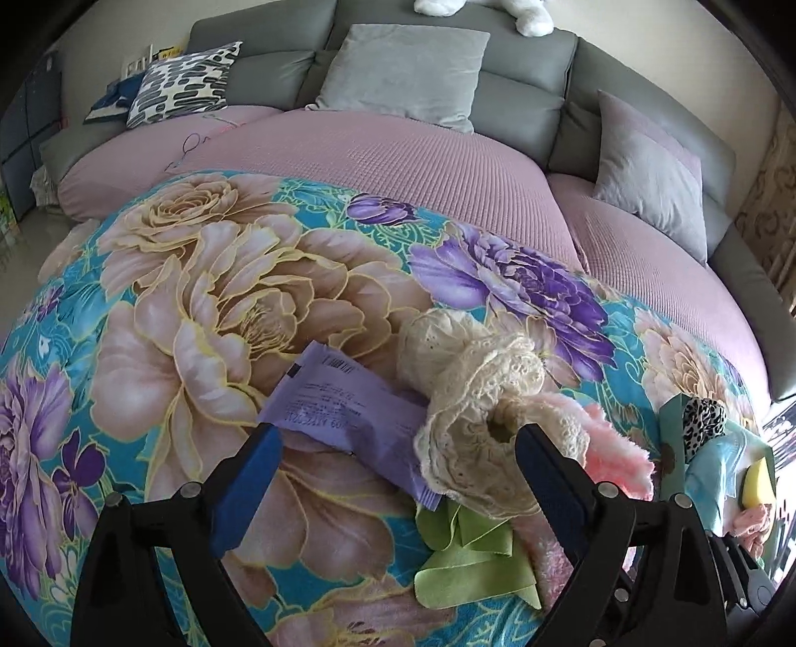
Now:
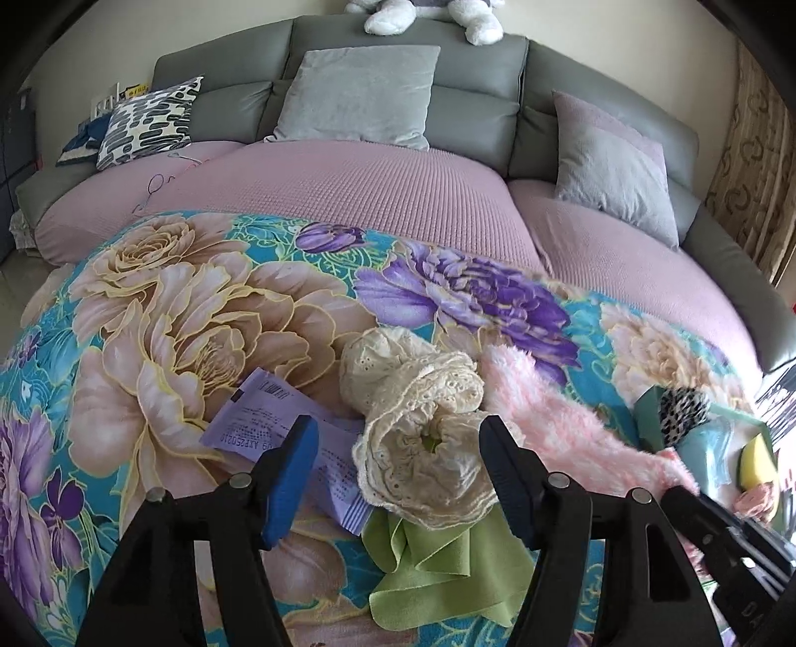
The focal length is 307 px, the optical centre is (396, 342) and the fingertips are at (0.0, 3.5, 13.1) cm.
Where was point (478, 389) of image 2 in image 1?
[540, 371]
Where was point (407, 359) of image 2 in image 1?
[469, 341]
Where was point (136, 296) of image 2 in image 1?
[174, 252]
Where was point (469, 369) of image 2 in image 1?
[530, 351]
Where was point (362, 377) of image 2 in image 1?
[427, 356]
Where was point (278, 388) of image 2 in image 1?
[341, 363]
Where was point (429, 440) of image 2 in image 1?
[495, 427]
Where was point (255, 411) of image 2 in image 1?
[323, 387]
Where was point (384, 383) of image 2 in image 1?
[448, 369]
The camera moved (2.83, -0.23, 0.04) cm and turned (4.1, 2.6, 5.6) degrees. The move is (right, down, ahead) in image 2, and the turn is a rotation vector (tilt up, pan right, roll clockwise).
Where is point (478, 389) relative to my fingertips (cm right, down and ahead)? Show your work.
In image 1: (540, 371)
Lens distortion: too large to triangulate
Estimated depth ≈ 14.1 cm
Right of the camera = (x - centre x) * depth / focal length = (478 - 396) * 14.1 / 307 = 3.8 cm
Down from the camera = (y - centre y) * depth / focal length = (389 - 342) * 14.1 / 307 = 2.2 cm
Offset = (right, down, depth) - fingertips = (3.8, 2.2, 14.1) - (0.0, 3.5, 13.1) = (3.8, -1.3, 1.0) cm
If I closed now, would that point be between the fingertips? maybe
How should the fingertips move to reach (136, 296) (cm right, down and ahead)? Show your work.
In image 1: (174, 252)
Lens distortion: too large to triangulate
Estimated depth ≈ 20.6 cm
Right of the camera ≈ -24.3 cm
Down from the camera ≈ -4.3 cm
Offset = (right, down, depth) - fingertips = (-24.3, -4.3, 20.6) - (0.0, 3.5, 13.1) = (-24.3, -7.8, 7.5) cm
If I closed now, would that point be between the fingertips? no
